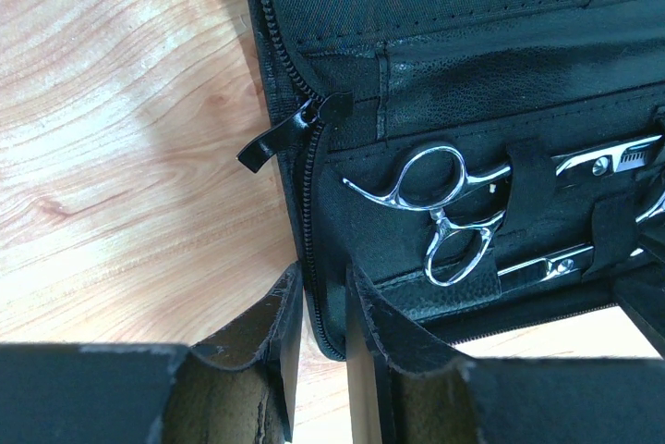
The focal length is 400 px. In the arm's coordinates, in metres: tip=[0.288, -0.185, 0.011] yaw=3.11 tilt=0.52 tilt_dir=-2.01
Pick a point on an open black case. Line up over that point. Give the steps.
Open black case: at (483, 74)
Where the gripper would land: (323, 272)
Gap right in the image ≈ 0.050 m
Gap up in the image ≈ 0.070 m
Image right, in the arm's axes = (cos(yaw), sin(yaw)) = (cos(3.11), sin(3.11)) = (-1.000, 0.032)
Image up, in the arm's axes = (-sin(yaw), cos(yaw)) = (-0.032, -1.000)
Move = gap right · image right + gap up · image up = 0.050 · (-1.000, 0.032) + 0.070 · (-0.032, -1.000) = (-0.052, -0.068) m
Goal = tip + move = (0.288, -0.185) + (-0.052, -0.068) = (0.236, -0.253) m
Length of the move = √((-0.052)² + (-0.068)²) = 0.086 m
Lined up before the move (within 0.02 m)? 0.086 ≥ 0.02, so no
